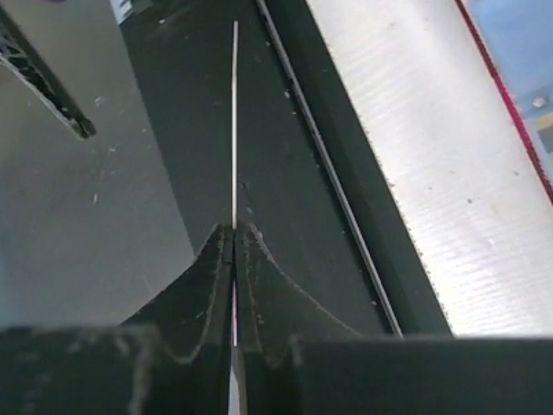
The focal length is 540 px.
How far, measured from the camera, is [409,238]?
0.34 metres

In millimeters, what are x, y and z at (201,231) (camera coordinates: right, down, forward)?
(-58, 18, 416)

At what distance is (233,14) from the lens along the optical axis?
0.39 meters

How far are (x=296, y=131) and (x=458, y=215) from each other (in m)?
0.12

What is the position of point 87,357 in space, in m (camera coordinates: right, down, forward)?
(-0.012, 0.009, 0.033)

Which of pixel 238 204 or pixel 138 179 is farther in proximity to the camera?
pixel 138 179

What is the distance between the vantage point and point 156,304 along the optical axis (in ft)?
0.30

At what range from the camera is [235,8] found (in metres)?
0.38

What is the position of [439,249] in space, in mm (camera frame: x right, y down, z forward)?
(95, 24, 324)

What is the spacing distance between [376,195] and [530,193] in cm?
8.8

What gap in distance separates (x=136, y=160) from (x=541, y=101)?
1.008ft

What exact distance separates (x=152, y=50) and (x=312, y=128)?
16.1 cm

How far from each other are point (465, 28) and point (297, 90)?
0.378 ft

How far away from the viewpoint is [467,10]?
299 millimetres

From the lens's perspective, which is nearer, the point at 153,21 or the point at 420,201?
the point at 420,201

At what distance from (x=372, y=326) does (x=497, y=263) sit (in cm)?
8.7

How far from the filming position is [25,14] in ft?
1.73

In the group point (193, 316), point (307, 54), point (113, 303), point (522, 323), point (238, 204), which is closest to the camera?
point (193, 316)

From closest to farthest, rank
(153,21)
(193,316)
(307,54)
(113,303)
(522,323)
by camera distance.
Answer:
(193,316), (522,323), (307,54), (153,21), (113,303)

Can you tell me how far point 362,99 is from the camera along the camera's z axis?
34.1 centimetres

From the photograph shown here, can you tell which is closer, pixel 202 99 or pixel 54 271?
pixel 202 99

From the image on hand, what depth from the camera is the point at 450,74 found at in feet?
1.02

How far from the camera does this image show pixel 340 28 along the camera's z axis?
345mm
